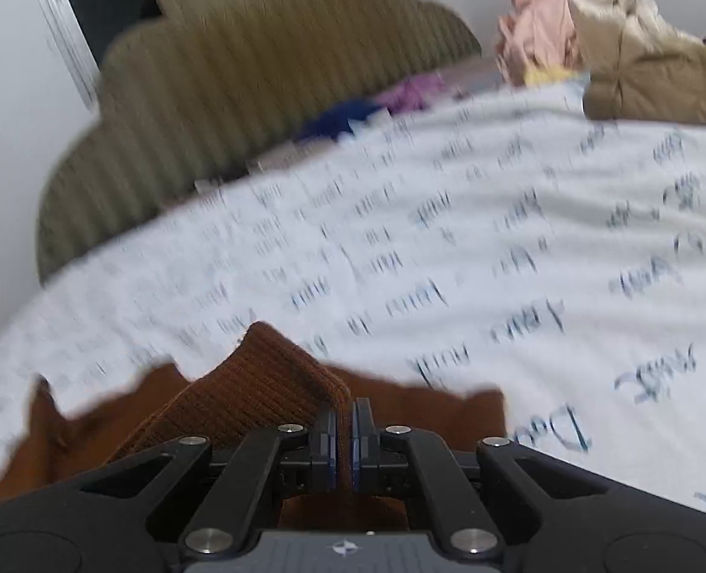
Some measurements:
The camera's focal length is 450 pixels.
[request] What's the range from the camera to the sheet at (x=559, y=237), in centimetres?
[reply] Approximately 27 centimetres.
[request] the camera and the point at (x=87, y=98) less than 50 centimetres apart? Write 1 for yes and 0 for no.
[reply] 0
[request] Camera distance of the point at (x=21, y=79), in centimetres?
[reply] It's 93 centimetres away.
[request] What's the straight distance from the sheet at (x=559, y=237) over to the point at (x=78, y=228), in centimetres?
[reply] I get 122 centimetres.
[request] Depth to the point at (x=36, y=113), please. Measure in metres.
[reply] About 0.98 metres from the camera.
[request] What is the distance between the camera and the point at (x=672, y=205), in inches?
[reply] The depth is 9 inches.
